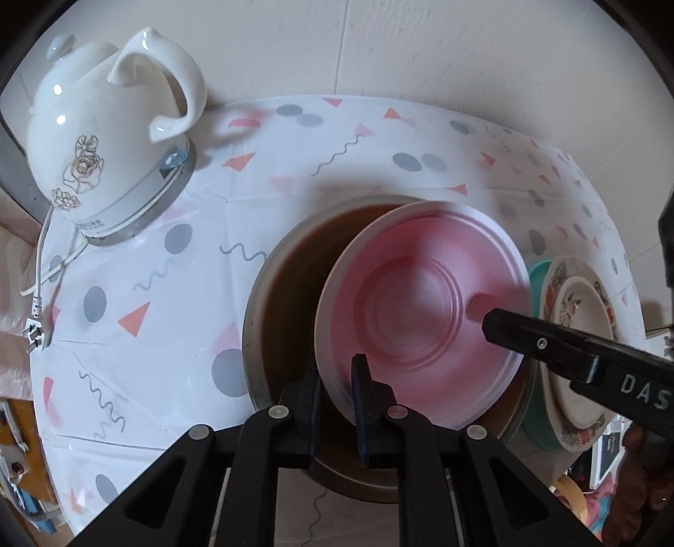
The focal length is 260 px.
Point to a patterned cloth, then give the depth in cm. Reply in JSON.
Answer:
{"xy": [169, 337], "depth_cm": 15.1}

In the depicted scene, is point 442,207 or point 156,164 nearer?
point 442,207

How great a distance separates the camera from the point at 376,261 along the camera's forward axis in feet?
0.453

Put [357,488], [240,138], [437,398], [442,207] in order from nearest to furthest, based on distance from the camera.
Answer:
1. [357,488]
2. [442,207]
3. [437,398]
4. [240,138]

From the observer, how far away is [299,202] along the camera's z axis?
19.6 cm

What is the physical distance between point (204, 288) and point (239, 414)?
89 millimetres

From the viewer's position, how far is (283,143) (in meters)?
0.218

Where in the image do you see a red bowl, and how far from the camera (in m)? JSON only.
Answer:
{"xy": [421, 312], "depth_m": 0.156}

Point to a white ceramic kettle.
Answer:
(97, 138)

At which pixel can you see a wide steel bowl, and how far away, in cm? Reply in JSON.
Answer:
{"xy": [253, 320], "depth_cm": 11.5}

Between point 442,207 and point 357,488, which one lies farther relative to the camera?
point 442,207

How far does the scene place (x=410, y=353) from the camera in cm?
15.4

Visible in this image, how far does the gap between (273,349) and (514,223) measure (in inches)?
10.51

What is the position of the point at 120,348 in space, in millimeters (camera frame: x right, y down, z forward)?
(-162, 43, 142)

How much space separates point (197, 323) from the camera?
0.156m

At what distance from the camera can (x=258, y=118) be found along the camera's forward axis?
0.230 metres

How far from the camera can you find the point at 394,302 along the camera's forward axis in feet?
0.501

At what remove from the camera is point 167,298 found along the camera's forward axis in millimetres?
160

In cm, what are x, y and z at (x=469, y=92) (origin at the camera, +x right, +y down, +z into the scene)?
(21.2, -31.2, 27.1)

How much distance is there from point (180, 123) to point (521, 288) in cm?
24.0

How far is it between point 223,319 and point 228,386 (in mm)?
44
